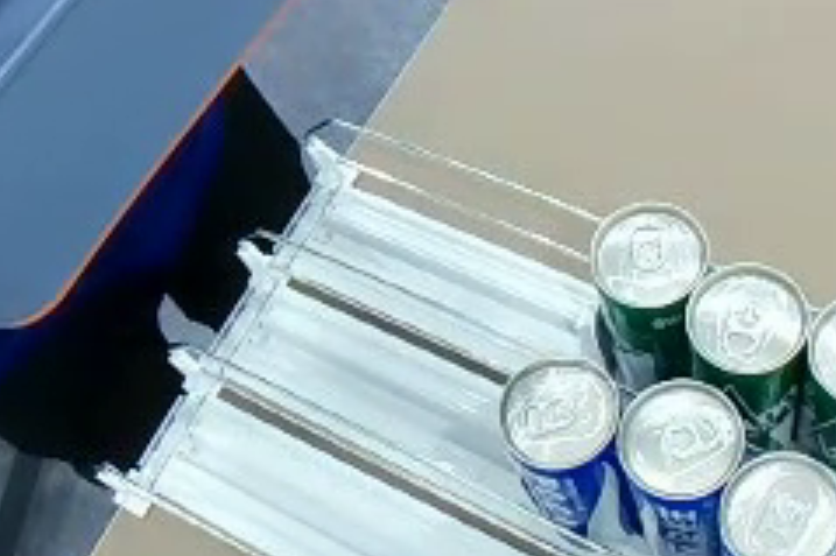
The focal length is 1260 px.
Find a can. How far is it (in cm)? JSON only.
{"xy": [676, 431], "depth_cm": 50.4}
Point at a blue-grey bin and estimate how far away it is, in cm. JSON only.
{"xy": [33, 99], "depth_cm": 44.3}
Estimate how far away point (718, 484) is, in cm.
49.3
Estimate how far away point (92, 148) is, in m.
0.488
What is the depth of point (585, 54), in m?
0.743
